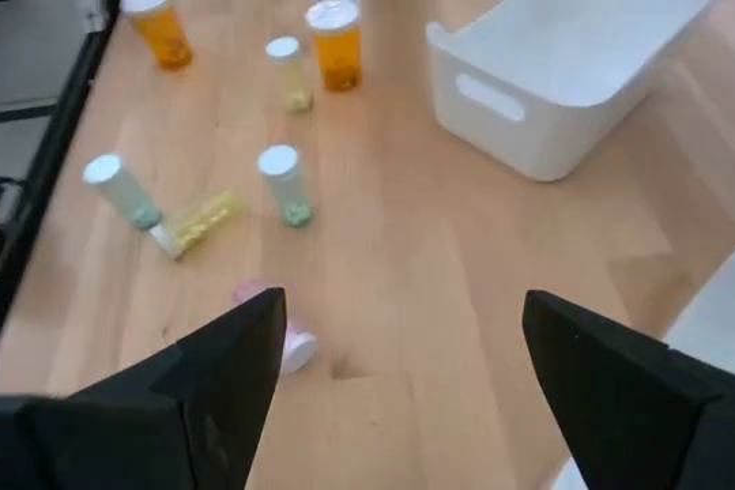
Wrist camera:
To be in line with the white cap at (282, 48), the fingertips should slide 77 millimeters to the left.
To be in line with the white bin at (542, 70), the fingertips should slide 150 millimeters to the right.
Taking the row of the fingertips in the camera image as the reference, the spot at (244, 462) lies below it.
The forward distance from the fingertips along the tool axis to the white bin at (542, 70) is 328 millimeters.
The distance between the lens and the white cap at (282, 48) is 361 millimeters.
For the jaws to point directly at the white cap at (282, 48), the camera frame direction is up.
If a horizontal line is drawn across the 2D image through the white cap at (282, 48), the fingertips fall below it.
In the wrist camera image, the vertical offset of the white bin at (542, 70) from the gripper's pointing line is 65 millimeters up.
